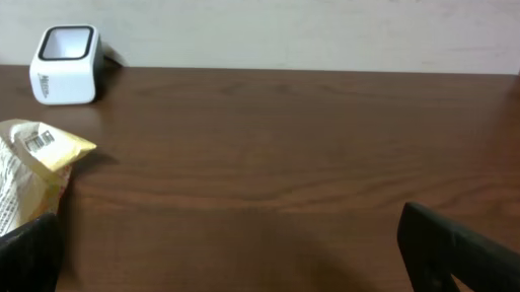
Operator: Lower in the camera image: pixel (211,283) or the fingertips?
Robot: Pixel (211,283)
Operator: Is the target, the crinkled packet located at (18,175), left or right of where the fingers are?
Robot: Left
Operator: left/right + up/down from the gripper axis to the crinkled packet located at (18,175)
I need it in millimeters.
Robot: Left: 158 mm; down: 72 mm
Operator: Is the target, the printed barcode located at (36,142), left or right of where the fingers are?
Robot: Left
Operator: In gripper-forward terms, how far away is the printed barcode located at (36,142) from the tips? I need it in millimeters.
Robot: 205 mm
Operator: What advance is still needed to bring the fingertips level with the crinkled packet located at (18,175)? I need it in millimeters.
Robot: 137 mm
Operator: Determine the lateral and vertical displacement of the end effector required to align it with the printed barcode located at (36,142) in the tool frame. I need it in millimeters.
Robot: Left: 182 mm; down: 80 mm
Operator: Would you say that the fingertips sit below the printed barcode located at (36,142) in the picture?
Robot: Yes
